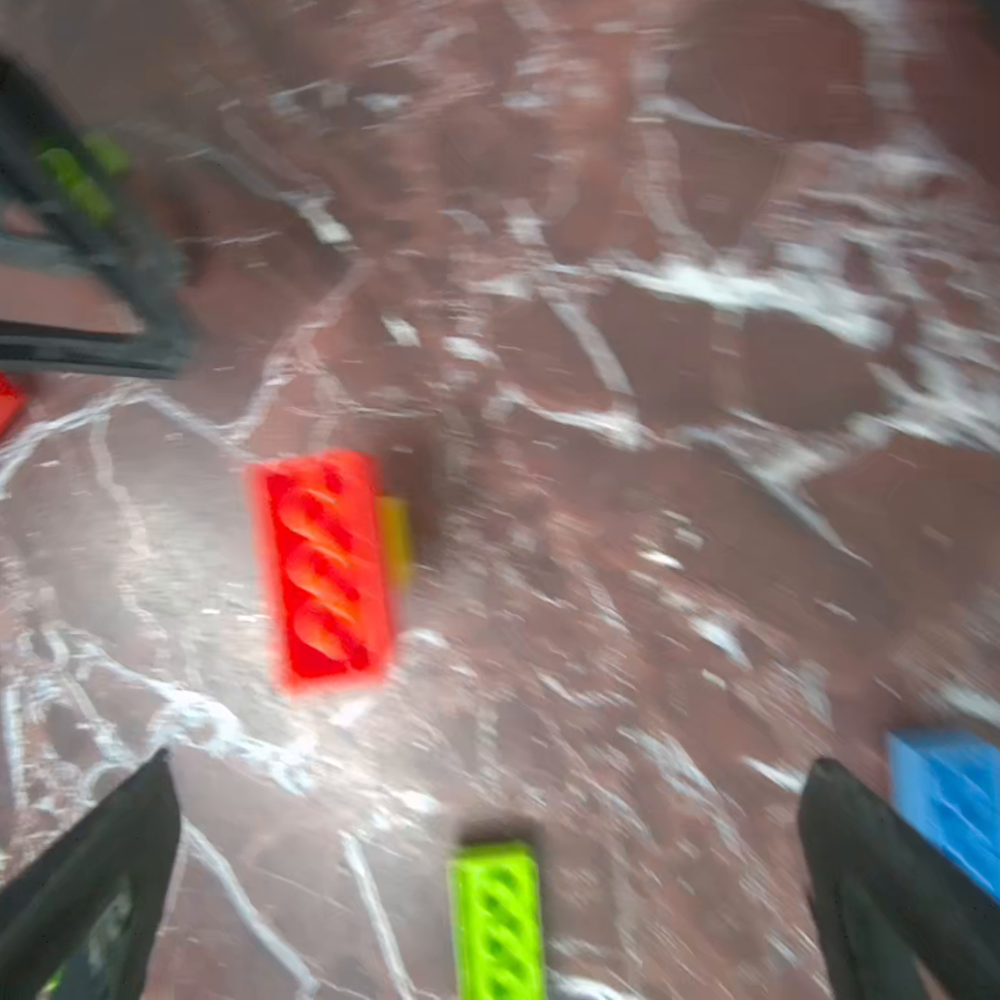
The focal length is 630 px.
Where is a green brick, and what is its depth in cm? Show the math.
Position in the image: (498, 936)
Opposite edges: (454, 926), (539, 920)
Size in the image = sqrt((539 - 454)^2 + (926 - 920)^2) = 85 px
Real size ≈ 3.4 cm
Depth = focal length * real size / size in the image = 630 * 3.4 / 85 = 25.2 cm
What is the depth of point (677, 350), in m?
0.27
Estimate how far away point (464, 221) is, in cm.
27.3
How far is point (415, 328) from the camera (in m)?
0.27
